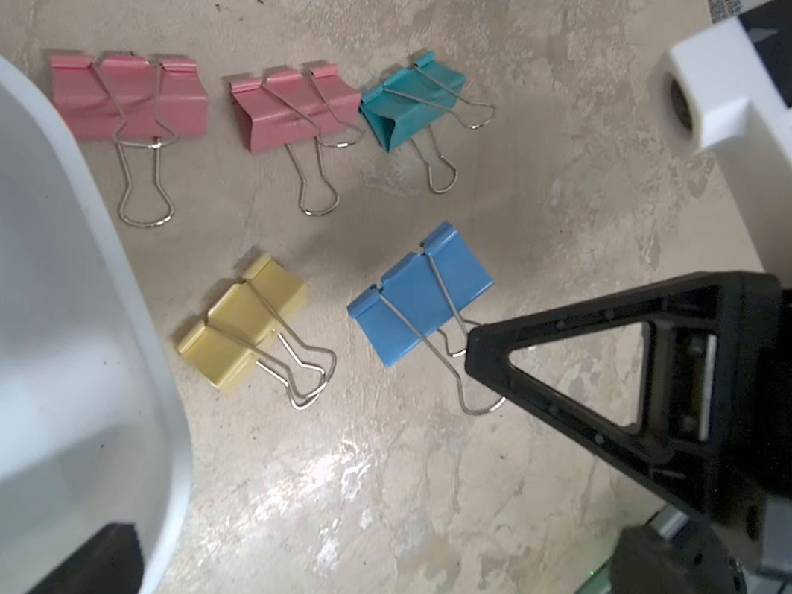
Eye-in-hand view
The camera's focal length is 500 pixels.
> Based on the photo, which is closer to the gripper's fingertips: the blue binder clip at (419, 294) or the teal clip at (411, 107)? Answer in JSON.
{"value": "blue binder clip"}
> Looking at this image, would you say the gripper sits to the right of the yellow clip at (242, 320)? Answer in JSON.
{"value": true}
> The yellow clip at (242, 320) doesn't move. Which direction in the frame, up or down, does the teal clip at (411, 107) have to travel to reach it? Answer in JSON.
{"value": "down"}
